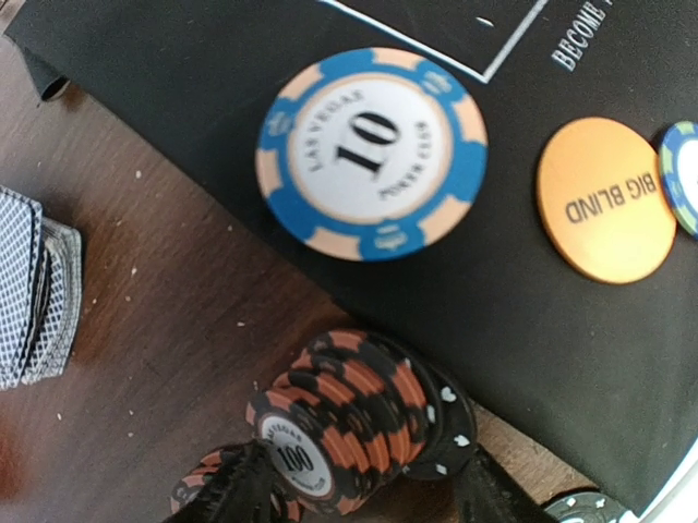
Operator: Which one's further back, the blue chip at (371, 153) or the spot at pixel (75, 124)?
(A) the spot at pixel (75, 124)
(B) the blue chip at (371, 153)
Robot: A
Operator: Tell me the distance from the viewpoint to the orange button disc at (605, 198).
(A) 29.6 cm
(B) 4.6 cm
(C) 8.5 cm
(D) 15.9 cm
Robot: C
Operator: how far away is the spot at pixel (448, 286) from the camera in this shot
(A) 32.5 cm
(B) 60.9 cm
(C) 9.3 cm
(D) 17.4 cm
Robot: C
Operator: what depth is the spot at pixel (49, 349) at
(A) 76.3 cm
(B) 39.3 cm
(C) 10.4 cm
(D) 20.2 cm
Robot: C
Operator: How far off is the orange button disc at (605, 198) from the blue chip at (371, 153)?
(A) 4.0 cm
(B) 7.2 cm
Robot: B
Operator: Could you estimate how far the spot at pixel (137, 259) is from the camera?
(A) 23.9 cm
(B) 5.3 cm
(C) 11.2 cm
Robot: C
